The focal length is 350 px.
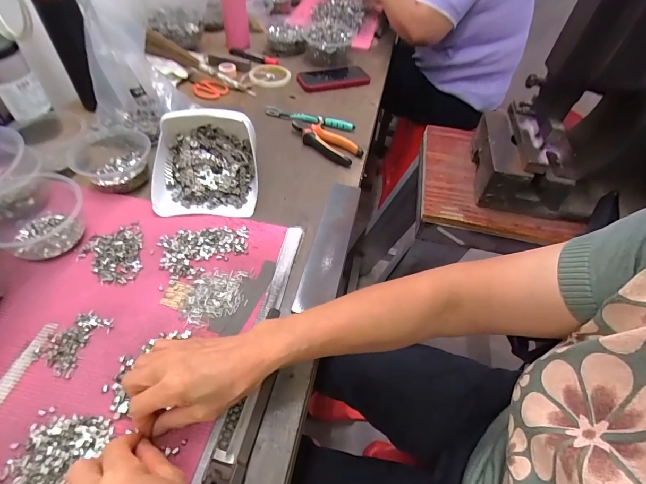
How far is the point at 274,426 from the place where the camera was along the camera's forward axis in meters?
0.348

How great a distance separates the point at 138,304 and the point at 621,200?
752 mm

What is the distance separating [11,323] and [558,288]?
554mm

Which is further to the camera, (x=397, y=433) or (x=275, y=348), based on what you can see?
(x=397, y=433)

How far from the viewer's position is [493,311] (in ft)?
1.118

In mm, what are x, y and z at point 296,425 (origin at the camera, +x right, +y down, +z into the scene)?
(-26, 184, 349)

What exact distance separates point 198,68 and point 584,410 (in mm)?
873

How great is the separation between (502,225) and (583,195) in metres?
0.135

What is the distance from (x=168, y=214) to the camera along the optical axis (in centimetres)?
50.6

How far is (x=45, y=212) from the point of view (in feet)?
1.583

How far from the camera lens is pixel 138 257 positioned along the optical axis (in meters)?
0.453

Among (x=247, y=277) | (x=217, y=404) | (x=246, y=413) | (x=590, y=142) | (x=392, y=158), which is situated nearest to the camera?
(x=217, y=404)

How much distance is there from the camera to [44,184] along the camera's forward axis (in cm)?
47.7

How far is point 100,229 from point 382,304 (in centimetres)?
39.2

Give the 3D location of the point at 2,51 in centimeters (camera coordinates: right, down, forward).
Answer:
(-48.4, -28.8, 52.6)

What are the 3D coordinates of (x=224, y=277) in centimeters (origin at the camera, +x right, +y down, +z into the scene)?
(-12.4, 4.5, 44.0)

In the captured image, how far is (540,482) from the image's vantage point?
0.861 feet

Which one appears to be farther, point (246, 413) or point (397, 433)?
point (397, 433)

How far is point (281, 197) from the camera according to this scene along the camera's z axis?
22.13 inches

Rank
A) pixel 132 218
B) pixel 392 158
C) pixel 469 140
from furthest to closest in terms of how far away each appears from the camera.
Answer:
pixel 392 158 > pixel 469 140 > pixel 132 218

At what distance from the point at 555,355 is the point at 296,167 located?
455 mm

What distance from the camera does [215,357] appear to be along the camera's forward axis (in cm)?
30.9
